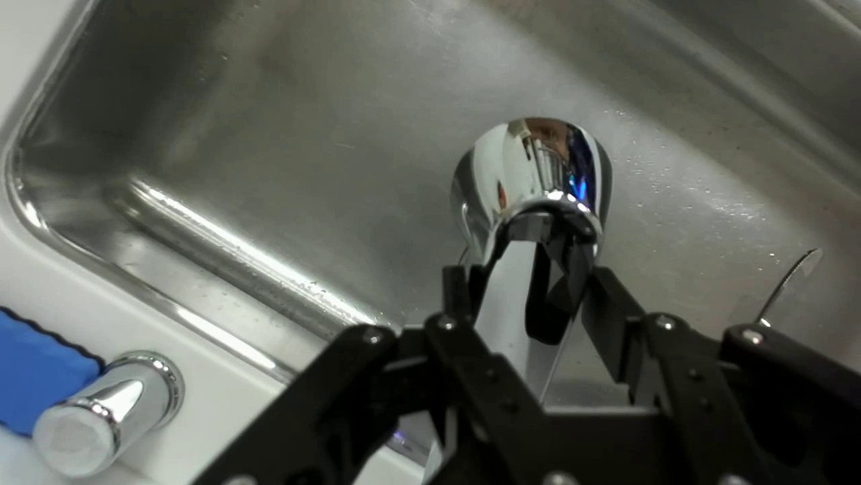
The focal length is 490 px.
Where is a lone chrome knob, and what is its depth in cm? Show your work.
Location: (107, 413)
Endpoints: (89, 385), (131, 444)
Span in pixels = sqrt((131 - 89)^2 + (444 - 385)^2) = 72 px
Real span ≈ 4.1 cm
Depth = focal length * real span / span in pixels = 490 * 4.1 / 72 = 27.9 cm
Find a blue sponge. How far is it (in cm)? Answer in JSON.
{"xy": [40, 371], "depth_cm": 30.0}
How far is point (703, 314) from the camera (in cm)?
50.0
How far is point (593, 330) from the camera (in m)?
0.16
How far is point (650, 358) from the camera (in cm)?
10.6
